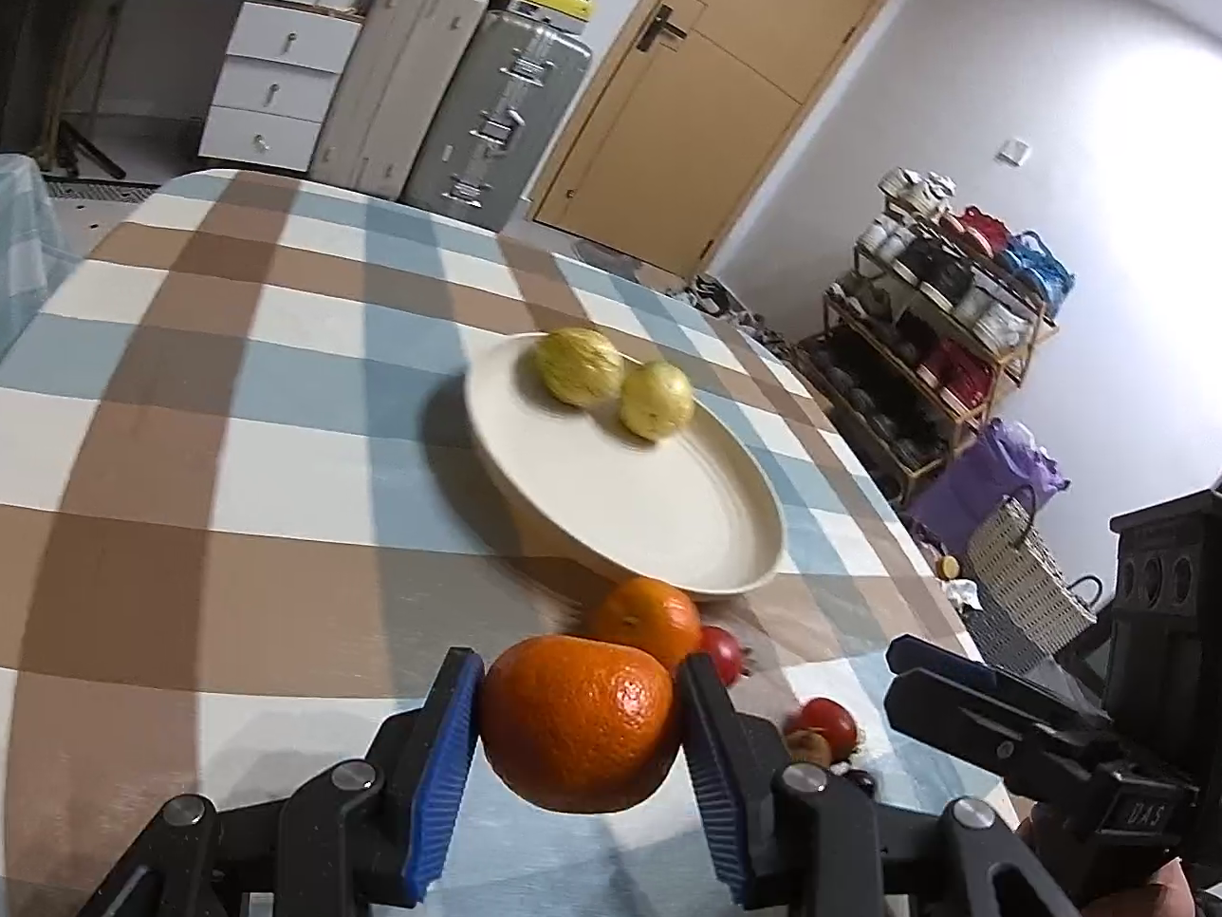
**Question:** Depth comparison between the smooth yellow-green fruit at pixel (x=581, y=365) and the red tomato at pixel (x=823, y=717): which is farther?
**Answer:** smooth yellow-green fruit

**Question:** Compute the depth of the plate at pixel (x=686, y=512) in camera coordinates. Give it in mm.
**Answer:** 332

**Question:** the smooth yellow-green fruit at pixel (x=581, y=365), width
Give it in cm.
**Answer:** 4.6

